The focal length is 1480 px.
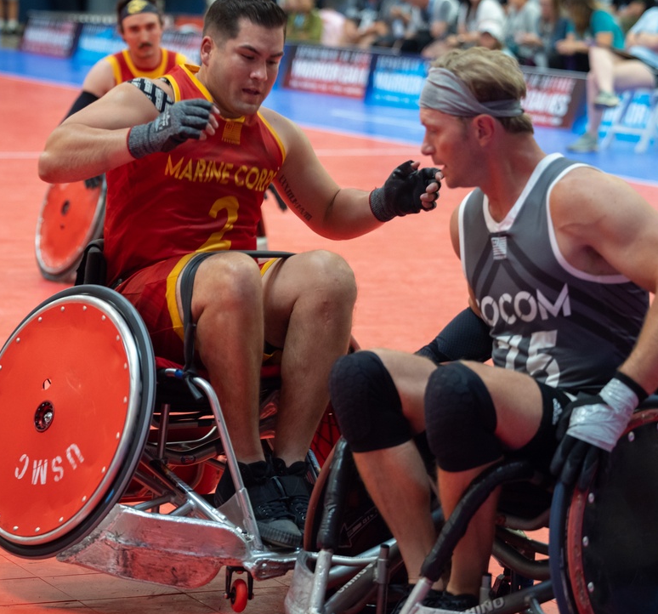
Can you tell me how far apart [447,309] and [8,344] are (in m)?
4.02

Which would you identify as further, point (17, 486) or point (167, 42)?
point (167, 42)

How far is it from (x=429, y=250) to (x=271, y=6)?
217 inches

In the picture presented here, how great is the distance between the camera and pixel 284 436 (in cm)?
429

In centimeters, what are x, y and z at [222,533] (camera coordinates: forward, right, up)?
(398, -29, -61)

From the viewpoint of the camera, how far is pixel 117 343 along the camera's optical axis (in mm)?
4001

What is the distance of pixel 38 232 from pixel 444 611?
5.80 m

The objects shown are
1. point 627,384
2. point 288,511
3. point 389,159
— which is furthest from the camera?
point 389,159

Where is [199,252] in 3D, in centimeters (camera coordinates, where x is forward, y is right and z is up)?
(440, -39, 16)

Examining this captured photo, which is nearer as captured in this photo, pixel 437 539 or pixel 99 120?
pixel 437 539

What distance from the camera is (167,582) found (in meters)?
4.02

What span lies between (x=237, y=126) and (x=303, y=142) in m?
0.31

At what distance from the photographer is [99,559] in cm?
393

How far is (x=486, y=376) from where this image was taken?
3.32 m

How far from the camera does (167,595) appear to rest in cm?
430

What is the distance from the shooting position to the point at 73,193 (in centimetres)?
835

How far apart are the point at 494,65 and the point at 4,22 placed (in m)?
25.5

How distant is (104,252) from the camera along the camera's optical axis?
4.62 meters

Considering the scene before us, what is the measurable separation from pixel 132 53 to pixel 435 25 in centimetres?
1210

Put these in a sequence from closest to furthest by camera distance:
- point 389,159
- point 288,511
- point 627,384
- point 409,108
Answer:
point 627,384 < point 288,511 < point 389,159 < point 409,108

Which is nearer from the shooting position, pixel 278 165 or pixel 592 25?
pixel 278 165

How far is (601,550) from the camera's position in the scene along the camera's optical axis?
3.26 metres

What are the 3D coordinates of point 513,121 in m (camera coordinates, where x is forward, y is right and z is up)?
(3.56, 0.45, 0.45)
